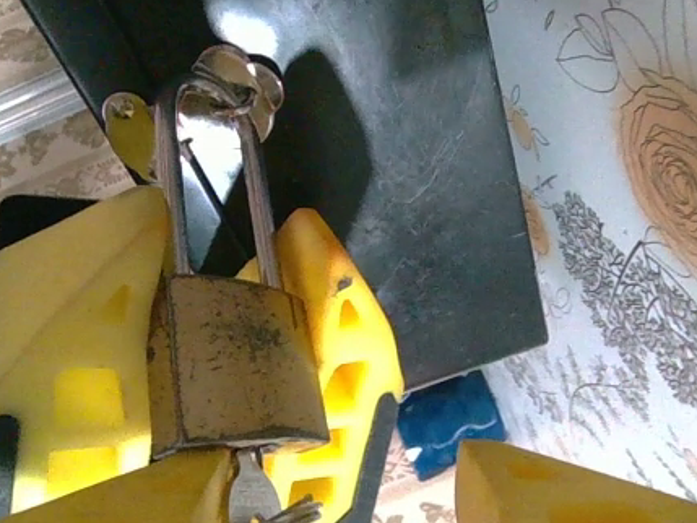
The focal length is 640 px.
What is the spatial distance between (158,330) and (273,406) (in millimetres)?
21

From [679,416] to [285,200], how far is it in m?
0.116

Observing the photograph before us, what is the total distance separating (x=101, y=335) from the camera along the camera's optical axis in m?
0.091

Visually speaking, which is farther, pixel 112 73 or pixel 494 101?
pixel 494 101

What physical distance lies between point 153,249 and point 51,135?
74.5 cm

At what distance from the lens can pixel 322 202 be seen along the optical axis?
0.145 m

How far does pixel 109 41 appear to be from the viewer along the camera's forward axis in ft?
0.375

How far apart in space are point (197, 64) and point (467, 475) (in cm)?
8.7

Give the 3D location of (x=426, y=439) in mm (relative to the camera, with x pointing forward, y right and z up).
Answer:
(524, 63, -144)

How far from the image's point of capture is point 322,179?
0.466 feet

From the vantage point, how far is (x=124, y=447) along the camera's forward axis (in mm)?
99

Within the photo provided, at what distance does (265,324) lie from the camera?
10.0 centimetres

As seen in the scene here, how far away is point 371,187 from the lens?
0.146 metres

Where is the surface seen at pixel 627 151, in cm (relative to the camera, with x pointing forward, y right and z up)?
(13.2, 5.9, 2.3)

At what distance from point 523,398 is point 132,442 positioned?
33.4cm

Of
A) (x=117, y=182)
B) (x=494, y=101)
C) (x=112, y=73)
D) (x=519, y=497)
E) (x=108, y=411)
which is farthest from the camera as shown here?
(x=117, y=182)

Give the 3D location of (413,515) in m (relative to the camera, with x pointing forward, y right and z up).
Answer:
(0.680, 0.068, -0.267)

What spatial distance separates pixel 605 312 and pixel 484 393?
14.40 inches

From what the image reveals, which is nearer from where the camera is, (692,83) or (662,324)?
(692,83)

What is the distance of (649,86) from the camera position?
0.114m

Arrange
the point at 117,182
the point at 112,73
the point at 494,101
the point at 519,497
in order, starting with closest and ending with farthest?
1. the point at 519,497
2. the point at 112,73
3. the point at 494,101
4. the point at 117,182

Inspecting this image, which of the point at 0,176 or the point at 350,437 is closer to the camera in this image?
the point at 350,437

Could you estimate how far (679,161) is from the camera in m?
0.115
